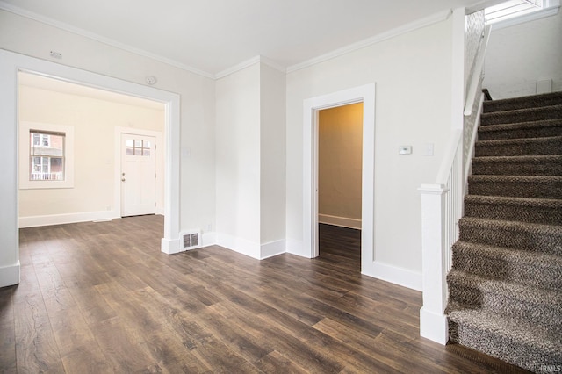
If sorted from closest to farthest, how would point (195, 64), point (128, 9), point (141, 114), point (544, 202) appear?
point (544, 202)
point (128, 9)
point (195, 64)
point (141, 114)

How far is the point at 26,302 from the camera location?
2.40 m

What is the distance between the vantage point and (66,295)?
2.56 metres

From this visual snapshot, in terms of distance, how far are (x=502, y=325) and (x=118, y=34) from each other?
4.45 m

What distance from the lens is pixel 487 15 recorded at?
468 cm

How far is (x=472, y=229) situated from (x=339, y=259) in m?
1.76

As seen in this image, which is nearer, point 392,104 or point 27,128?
point 392,104

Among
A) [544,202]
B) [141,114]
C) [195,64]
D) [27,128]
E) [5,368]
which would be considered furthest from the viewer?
[141,114]

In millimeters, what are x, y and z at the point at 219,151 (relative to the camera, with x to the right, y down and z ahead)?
(-971, -566, 4348)

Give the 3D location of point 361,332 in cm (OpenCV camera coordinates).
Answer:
(59, 106, 200)

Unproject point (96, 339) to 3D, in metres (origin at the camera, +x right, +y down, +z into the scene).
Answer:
(-1.29, 1.06, 1.90)

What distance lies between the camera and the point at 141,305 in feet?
7.90

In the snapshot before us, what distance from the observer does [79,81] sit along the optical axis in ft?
10.3

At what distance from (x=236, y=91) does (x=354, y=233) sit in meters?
3.32

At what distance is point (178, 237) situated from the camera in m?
3.99

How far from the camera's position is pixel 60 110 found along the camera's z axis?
234 inches

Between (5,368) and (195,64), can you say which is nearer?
(5,368)

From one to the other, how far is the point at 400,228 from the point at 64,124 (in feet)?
23.0

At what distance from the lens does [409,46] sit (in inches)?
113

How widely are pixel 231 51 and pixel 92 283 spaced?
3.13m

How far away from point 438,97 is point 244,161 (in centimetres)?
248

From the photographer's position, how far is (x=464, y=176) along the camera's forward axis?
266 centimetres

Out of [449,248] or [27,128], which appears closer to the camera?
[449,248]
